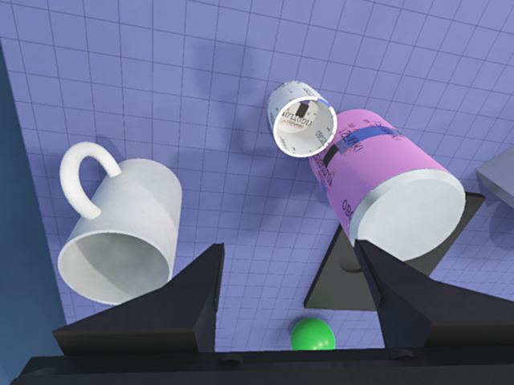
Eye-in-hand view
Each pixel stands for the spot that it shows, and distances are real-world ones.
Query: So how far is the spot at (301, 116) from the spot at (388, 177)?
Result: 10.1 cm
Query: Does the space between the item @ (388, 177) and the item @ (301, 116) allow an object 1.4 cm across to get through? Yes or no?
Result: no
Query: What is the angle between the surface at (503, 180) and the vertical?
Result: 0 deg
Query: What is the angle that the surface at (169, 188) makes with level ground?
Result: 89 deg
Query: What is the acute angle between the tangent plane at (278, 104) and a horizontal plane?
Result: 89 deg
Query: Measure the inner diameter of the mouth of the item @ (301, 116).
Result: 4.1 cm
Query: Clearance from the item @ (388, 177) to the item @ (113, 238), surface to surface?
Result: 11.7 cm
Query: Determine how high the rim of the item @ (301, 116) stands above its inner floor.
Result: 3.8 cm
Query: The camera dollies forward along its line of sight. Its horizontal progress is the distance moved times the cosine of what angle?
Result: 56 deg
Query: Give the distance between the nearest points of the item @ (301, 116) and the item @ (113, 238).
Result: 9.5 cm
